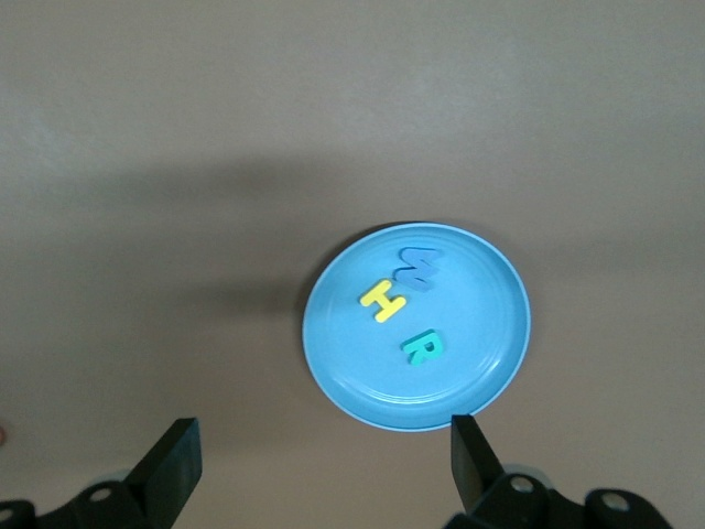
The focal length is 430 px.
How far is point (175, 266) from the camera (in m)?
0.37
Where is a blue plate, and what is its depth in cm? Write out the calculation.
Location: (416, 316)
Edge pixels: (303, 326), (529, 326)
Apparent size = 529 - 303 = 226 px
Actual size ≈ 19.6 cm
Depth = focal length * actual size / apparent size = 430 * 19.6 / 226 = 37.3 cm
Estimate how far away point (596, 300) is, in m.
0.39
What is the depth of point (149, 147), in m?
0.34
